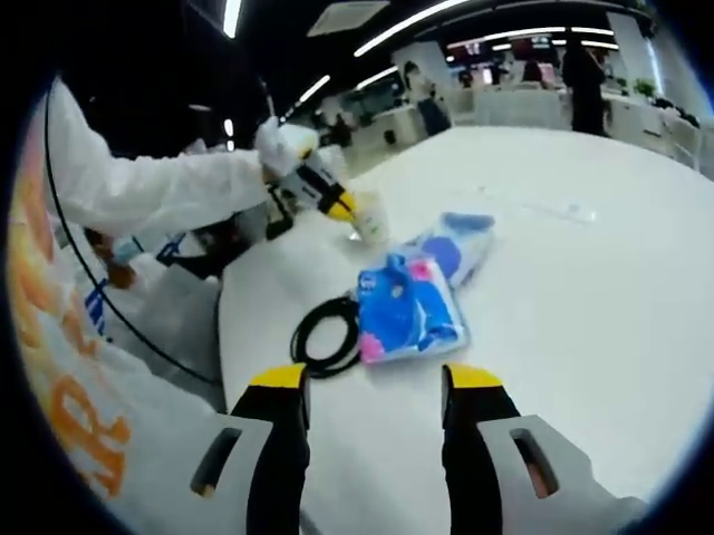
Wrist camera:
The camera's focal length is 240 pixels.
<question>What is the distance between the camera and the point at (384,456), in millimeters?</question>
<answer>The depth is 154 millimeters.</answer>
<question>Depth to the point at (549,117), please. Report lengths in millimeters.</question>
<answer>Roughly 628 millimeters.</answer>
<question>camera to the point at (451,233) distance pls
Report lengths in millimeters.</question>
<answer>It's roughly 345 millimeters from the lens.</answer>
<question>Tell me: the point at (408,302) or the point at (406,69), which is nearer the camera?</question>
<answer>the point at (408,302)</answer>
